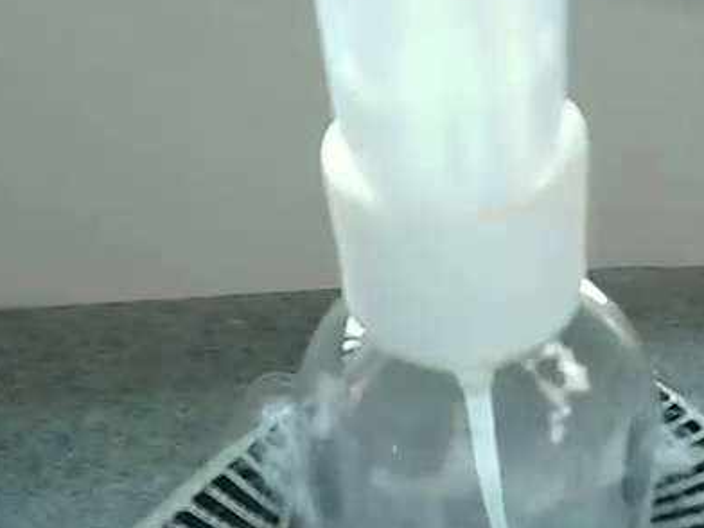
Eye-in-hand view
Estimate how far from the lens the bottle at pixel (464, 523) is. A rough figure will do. About 10cm.
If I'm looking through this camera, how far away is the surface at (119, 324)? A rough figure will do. About 44cm.
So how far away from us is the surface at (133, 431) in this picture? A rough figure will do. About 36cm.
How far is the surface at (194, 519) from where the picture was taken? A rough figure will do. About 10cm.
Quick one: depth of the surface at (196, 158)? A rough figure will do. About 46cm.
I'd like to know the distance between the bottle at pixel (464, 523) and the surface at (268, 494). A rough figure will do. About 3cm.
